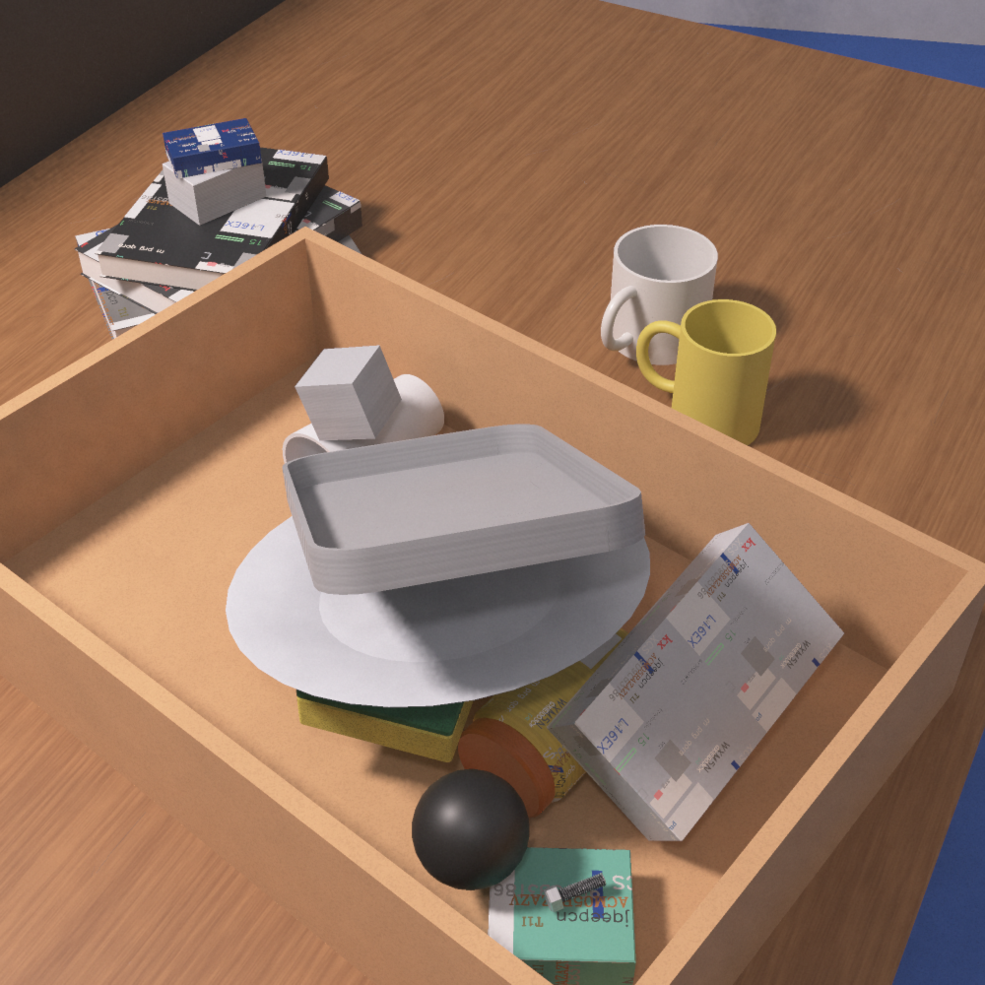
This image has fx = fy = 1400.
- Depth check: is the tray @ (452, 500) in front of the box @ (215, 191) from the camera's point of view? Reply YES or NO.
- YES
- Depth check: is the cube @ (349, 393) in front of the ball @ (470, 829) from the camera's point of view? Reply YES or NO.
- NO
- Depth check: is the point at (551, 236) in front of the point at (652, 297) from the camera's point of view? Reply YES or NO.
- NO
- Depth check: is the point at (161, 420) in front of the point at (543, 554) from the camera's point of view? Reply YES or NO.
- NO
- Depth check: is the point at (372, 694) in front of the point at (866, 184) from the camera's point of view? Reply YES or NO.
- YES
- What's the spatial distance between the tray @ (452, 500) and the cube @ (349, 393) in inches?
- 5.8 in
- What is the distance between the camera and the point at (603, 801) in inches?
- 34.5 in
